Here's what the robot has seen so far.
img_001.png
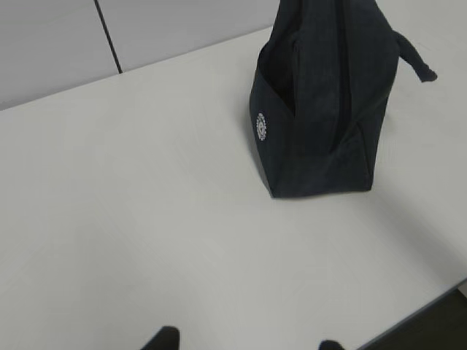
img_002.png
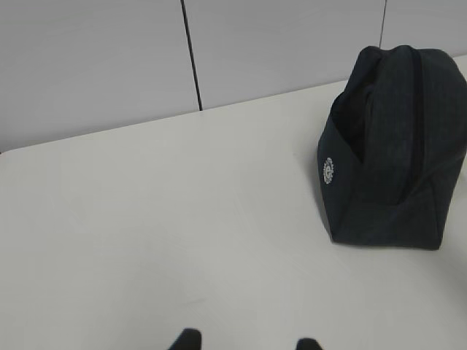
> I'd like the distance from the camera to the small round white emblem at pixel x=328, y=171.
45.2 cm
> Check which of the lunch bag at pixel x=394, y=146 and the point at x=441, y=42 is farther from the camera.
the point at x=441, y=42
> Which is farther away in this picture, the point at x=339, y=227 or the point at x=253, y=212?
the point at x=253, y=212
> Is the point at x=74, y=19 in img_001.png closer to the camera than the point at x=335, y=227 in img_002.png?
no
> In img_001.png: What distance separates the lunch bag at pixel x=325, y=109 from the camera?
35.6 cm
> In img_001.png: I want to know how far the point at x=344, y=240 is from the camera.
38.6 cm
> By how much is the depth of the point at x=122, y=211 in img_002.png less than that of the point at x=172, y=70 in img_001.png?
12.5 cm
